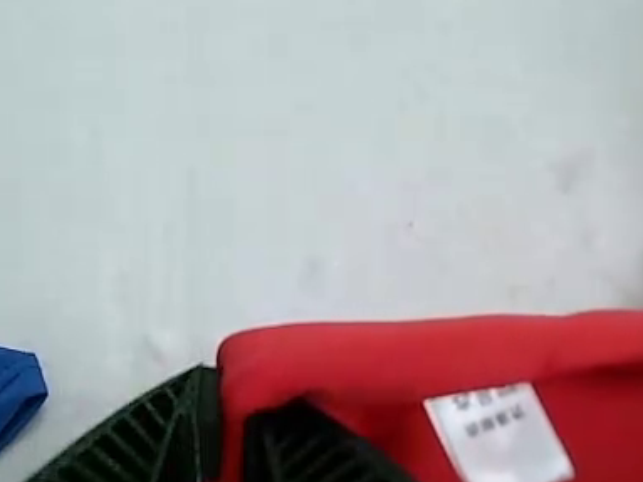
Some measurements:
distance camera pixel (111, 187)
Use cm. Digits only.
27.0
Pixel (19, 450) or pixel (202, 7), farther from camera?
pixel (202, 7)
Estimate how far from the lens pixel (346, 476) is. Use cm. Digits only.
10.4
